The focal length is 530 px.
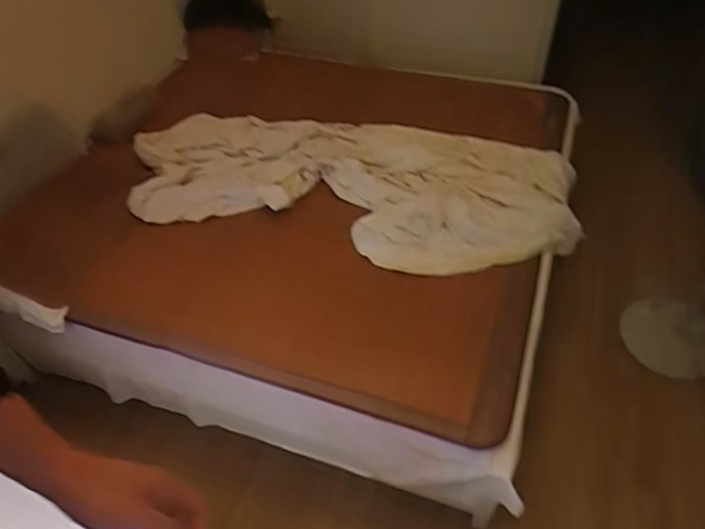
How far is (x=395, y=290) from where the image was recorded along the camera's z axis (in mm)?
1814

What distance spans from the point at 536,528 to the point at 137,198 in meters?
1.79

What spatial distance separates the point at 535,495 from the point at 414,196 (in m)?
1.04

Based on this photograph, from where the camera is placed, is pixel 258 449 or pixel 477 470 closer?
pixel 477 470

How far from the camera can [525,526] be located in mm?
1633

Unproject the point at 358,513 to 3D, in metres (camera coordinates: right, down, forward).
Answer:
(0.020, 0.805, 1.723)

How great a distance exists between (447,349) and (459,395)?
0.542 ft

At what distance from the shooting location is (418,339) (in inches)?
73.65

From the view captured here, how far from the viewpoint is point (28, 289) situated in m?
1.99

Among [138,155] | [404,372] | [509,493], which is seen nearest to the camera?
[509,493]

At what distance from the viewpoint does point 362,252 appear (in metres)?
1.81

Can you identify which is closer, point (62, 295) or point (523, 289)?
point (523, 289)

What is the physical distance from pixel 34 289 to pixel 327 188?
3.811 feet

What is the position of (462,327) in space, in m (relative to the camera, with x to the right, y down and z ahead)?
(0.372, 0.214, 1.802)

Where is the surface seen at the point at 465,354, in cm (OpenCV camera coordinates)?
(38.7, 30.8, 182.8)

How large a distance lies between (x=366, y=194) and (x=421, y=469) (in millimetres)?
936

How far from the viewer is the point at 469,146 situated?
6.015 ft

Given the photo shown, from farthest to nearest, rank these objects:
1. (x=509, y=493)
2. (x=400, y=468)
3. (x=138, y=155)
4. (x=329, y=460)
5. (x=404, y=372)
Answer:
(x=138, y=155) > (x=404, y=372) > (x=329, y=460) > (x=400, y=468) > (x=509, y=493)

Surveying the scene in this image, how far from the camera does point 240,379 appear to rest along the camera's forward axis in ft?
5.21

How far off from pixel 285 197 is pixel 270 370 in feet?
2.03

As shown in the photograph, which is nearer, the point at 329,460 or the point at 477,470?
the point at 477,470

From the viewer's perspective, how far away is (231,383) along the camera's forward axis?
5.321 ft

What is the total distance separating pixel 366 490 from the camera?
1.73 meters
